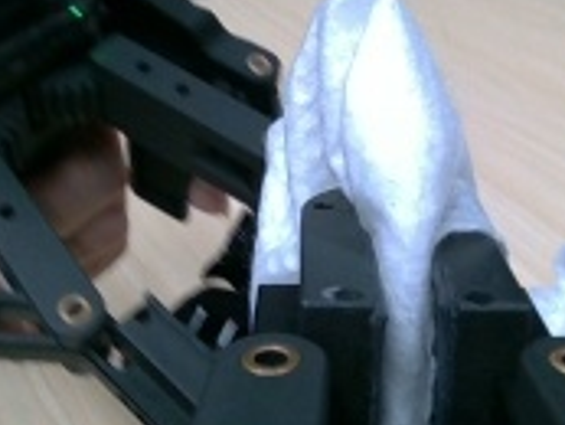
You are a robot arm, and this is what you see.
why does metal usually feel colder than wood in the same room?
metal conducts heat away from your skin faster than wood does.
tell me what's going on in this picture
a black gripper is pinching a soft, crumpled white material above a light wood surface, with another black device and part of a hand behind it.
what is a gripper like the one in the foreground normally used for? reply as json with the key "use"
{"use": "grasping and holding objects"}
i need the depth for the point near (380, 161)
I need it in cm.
9.1 centimetres
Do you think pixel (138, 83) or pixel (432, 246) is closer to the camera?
pixel (432, 246)
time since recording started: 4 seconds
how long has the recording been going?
it's been going for 4 seconds.
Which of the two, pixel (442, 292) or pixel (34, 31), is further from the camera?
pixel (34, 31)
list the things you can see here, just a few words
black gripper, crumpled white material, another black device, part of a hand, wooden surface
